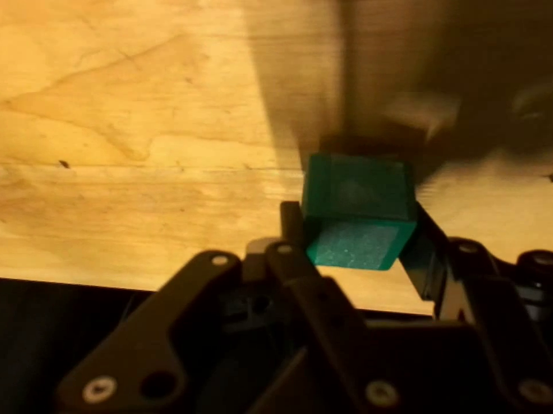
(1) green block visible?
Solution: Yes
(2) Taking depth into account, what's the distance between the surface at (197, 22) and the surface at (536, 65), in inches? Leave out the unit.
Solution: 4.3
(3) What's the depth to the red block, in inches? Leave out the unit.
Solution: Red block not found
